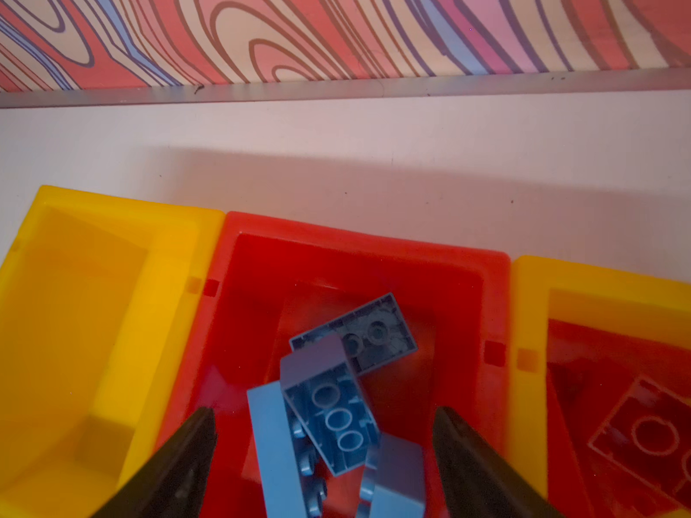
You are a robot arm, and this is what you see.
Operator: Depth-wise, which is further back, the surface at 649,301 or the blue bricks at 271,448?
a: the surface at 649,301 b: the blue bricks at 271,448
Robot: b
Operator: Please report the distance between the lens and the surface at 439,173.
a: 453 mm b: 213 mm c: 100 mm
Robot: b
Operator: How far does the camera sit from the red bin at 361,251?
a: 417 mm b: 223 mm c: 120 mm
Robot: c
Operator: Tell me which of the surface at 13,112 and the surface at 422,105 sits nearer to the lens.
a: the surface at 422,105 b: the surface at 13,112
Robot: a
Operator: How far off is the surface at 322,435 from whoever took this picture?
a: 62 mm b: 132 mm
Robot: b
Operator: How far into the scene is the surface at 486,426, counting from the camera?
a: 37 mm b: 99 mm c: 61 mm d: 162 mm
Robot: b
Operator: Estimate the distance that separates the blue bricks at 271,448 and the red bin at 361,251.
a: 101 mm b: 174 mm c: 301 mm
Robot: a
